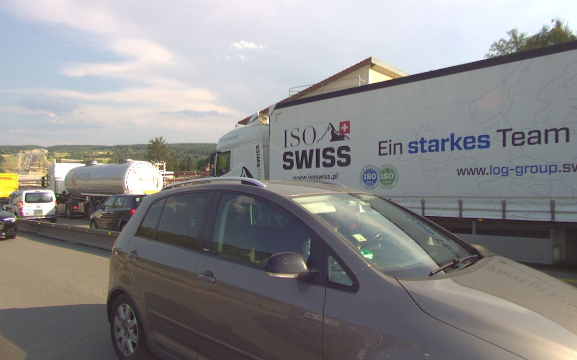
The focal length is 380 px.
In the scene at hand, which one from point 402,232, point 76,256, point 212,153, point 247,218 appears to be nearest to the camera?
point 402,232

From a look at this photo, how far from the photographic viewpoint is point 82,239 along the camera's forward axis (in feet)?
36.8

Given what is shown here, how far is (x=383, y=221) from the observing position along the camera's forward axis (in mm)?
3207

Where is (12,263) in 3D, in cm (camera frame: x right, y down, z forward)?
(-607, 179, 833)

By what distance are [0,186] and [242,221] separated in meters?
51.4

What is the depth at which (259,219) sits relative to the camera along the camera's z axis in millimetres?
3243

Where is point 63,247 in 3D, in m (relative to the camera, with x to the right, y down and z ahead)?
(-6.53, 1.92, 10.95)

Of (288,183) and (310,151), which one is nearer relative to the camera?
(288,183)

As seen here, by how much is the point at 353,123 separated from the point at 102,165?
18.0 meters

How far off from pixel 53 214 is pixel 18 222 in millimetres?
3742

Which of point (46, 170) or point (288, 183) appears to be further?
point (46, 170)

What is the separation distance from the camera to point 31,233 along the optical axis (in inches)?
570

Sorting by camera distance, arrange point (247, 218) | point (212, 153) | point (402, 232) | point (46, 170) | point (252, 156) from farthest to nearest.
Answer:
point (46, 170) → point (212, 153) → point (252, 156) → point (247, 218) → point (402, 232)

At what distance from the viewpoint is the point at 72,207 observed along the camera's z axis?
23299mm

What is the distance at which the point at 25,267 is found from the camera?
25.9 ft

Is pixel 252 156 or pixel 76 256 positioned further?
pixel 252 156

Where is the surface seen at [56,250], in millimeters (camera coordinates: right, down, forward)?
(-6400, 1888, 10437)

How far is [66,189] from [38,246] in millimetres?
14947

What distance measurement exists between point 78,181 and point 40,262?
16409mm

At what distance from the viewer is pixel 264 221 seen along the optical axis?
330 cm

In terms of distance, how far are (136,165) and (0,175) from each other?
34815 mm

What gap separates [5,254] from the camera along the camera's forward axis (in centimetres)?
974

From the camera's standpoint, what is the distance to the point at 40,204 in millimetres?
19230
